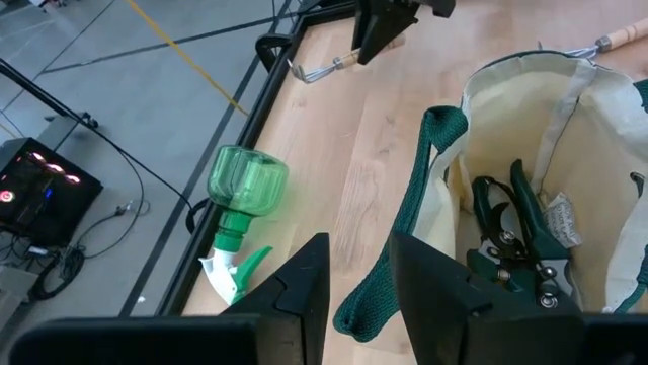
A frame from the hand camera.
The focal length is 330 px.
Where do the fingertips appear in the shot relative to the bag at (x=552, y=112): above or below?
The fingertips appear below the bag at (x=552, y=112) in the shot.
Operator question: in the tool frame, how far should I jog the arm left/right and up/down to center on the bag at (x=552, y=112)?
Go 147 millimeters right and 26 millimeters up.
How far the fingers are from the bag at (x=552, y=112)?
That's about 202 millimeters.
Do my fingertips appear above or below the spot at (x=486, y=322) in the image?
In the image, the fingertips are above the spot at (x=486, y=322).
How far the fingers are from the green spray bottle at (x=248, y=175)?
That's about 273 millimeters.
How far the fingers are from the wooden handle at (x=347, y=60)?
That's about 354 millimeters.
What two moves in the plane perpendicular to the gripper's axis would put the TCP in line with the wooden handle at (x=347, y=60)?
Move 15 millimeters right and 63 millimeters up.
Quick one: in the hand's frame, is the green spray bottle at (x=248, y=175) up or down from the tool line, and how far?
Move the gripper 58 millimeters down.
